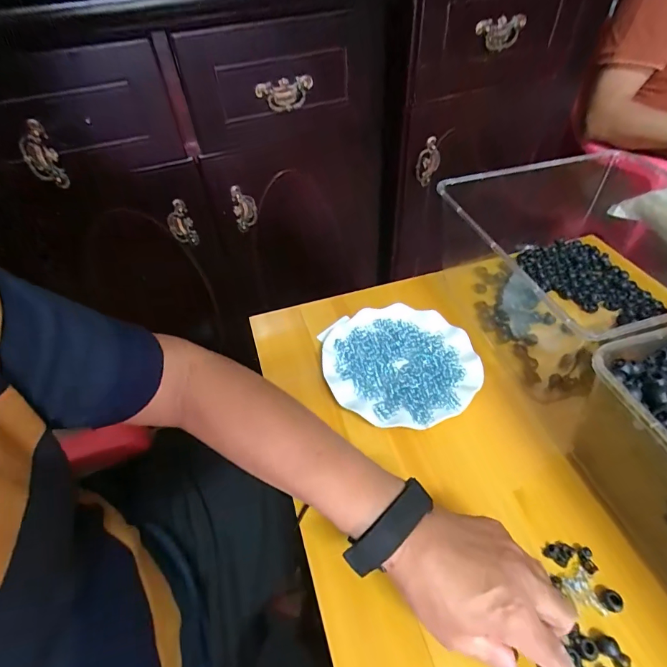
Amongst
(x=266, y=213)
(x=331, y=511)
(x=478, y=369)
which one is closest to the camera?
(x=331, y=511)

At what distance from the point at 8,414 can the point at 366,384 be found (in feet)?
1.110

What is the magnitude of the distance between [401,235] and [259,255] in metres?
0.305

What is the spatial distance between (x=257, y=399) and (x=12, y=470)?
0.160m

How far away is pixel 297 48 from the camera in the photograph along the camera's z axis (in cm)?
55.8

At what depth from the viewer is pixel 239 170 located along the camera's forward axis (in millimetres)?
680

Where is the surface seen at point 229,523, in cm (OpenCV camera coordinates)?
(-11.0, 20.2, 42.7)

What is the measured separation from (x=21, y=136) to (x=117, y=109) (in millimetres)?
124

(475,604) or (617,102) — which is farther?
(617,102)

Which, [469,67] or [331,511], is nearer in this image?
[331,511]

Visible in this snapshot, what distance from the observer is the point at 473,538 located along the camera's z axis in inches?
11.25

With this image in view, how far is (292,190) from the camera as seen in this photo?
2.430 ft

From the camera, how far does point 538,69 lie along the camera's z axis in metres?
0.700

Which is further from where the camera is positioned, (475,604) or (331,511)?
(331,511)

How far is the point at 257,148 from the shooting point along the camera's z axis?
0.669 m

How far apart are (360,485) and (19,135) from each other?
23.59 inches

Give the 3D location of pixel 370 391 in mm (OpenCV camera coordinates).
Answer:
(43, 68, 471)

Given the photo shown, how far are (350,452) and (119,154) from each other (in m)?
0.557

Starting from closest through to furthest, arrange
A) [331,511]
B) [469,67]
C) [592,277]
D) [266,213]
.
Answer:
[331,511], [592,277], [469,67], [266,213]

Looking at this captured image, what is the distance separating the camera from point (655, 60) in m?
0.830

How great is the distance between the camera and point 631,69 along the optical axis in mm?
846

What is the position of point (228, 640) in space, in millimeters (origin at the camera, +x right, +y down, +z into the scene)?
(-101, 294, 385)

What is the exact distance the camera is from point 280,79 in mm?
578
